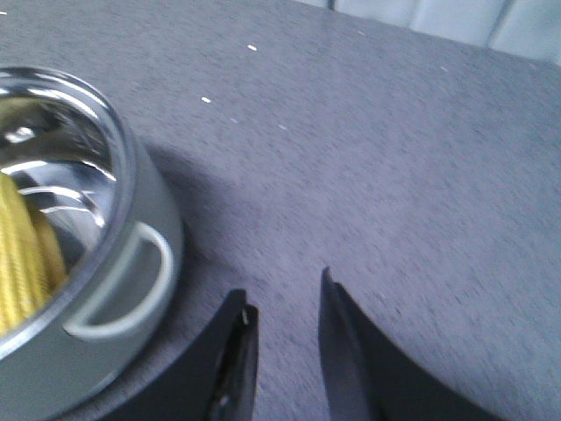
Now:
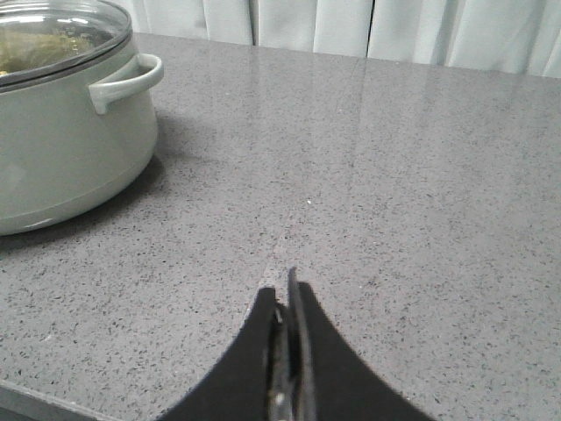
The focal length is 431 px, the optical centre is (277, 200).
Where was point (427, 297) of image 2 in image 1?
out of view
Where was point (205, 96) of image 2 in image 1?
[255, 131]
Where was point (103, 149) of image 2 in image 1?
[107, 356]
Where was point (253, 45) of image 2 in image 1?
[329, 8]
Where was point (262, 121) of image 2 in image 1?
[325, 197]
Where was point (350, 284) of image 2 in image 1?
out of view
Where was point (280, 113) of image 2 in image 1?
[350, 180]
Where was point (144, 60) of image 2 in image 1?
[155, 237]
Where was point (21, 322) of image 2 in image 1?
out of view
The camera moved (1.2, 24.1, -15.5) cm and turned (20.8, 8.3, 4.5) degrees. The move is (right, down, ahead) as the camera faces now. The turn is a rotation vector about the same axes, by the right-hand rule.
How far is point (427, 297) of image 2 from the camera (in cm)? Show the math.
In image 1: out of view, so can't triangulate
Depth ≈ 32.5 cm
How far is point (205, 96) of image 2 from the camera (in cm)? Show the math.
In image 1: (255, 131)
Lens distortion: small
Without the rotation = (255, 131) rotated by (-20.8, -8.3, -4.5) degrees = (191, 294)
Shift in y = 294 - 96 = 198 px
Pixels from centre = 294 - 200 = 94 px
Depth = (focal length * move down - pixels from centre * move ahead) / shift = (431 * 24.1 - 94 * (-15.5)) / 198 = (10387.1 - (-1457)) / 198 = 11844.1 / 198 = 59.8 cm
